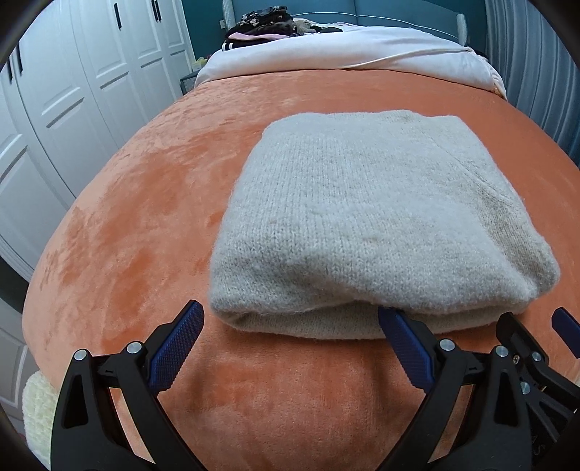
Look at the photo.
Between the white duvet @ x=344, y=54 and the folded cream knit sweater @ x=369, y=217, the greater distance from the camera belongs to the white duvet.
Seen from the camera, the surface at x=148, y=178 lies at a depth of 27.4cm.
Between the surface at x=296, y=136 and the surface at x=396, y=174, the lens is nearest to the surface at x=396, y=174.
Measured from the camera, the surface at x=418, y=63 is 65.0cm away.
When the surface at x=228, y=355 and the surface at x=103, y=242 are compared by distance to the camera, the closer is the surface at x=228, y=355.
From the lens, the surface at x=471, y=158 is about 14.3cm away.
